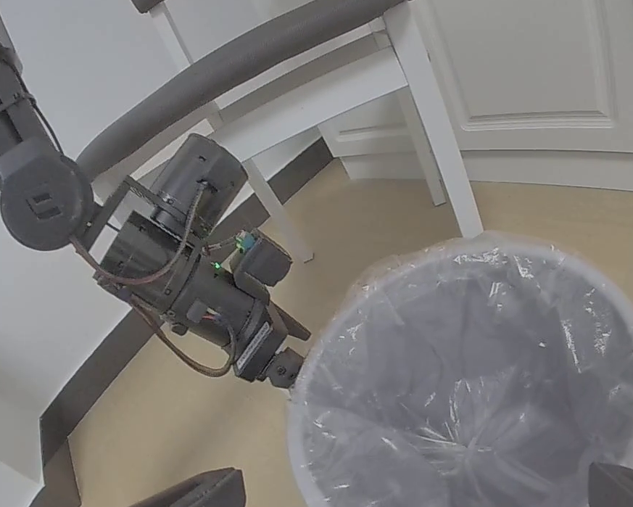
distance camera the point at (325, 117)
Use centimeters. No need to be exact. 34
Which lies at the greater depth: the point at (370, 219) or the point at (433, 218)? point at (370, 219)
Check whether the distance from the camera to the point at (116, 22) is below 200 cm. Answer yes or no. Yes
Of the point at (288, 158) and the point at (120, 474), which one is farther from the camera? point at (288, 158)
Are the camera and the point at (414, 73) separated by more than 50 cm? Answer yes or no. No
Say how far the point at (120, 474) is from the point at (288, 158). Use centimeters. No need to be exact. 98
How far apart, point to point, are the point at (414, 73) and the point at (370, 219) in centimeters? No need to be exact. 58
